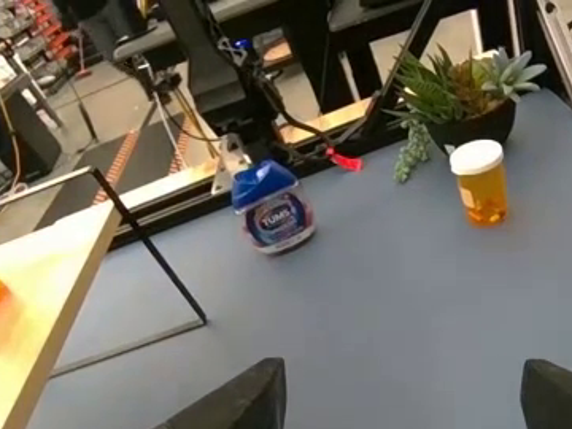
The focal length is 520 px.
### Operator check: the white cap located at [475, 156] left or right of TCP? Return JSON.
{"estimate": "right"}

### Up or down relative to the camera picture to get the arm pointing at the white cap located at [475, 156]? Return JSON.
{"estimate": "up"}

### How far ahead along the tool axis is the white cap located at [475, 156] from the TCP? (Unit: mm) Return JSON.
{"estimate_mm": 364}

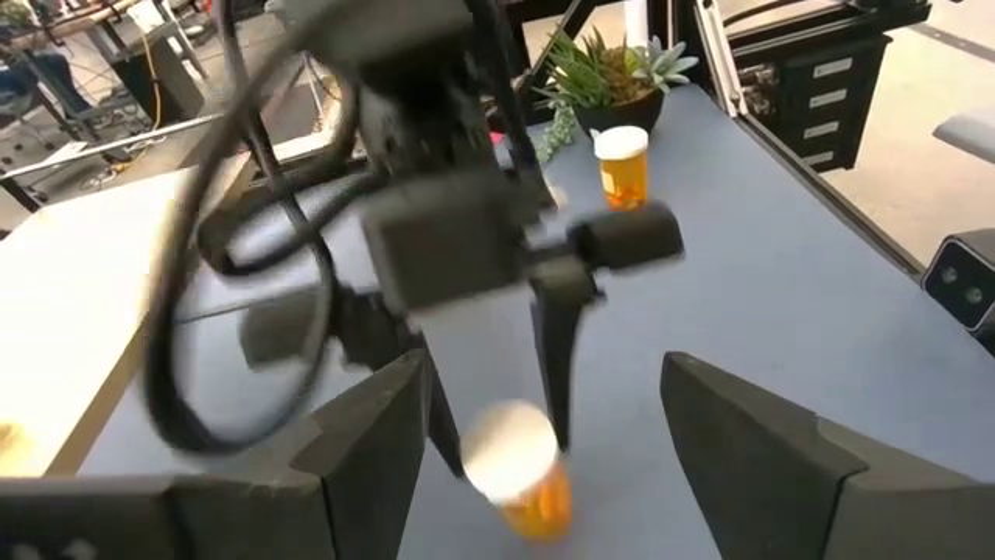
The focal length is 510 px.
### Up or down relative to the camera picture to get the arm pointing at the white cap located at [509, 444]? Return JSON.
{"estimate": "down"}

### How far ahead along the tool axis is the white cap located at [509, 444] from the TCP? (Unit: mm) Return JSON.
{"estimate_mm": 93}

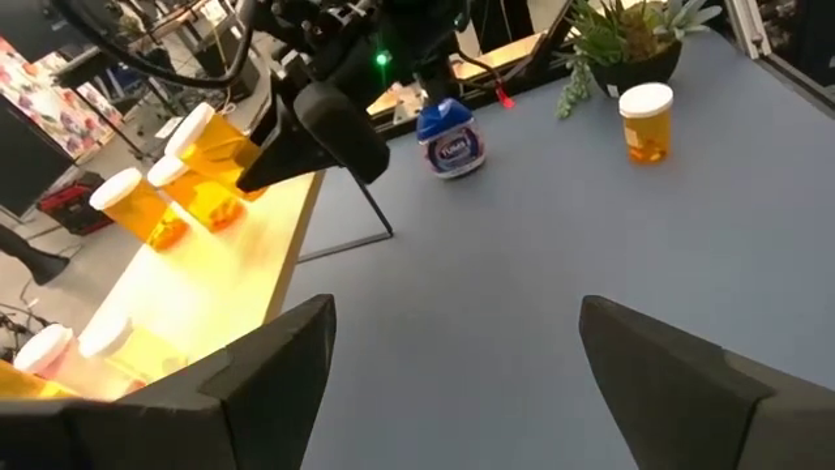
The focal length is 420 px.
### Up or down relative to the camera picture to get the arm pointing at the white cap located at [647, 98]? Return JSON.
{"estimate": "up"}

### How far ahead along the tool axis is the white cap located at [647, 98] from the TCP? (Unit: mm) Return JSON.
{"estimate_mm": 322}

